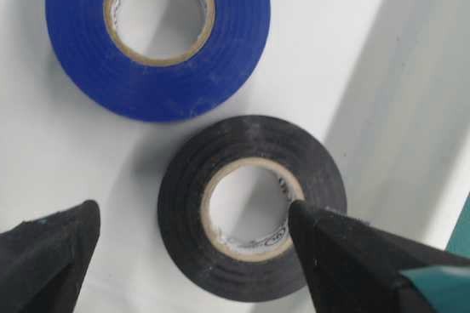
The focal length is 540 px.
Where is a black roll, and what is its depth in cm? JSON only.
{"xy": [180, 207], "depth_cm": 18.6}
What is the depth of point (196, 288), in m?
0.208
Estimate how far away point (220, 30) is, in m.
0.181
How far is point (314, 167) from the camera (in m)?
0.187
